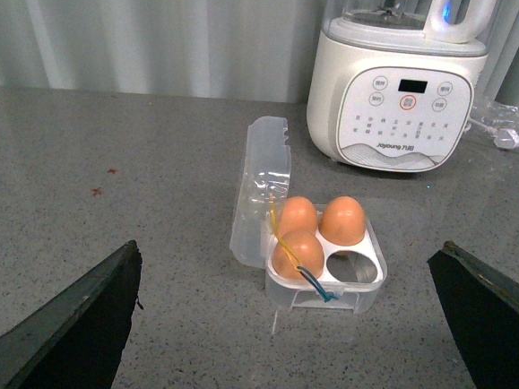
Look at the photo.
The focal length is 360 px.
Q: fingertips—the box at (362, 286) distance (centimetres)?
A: 20.3
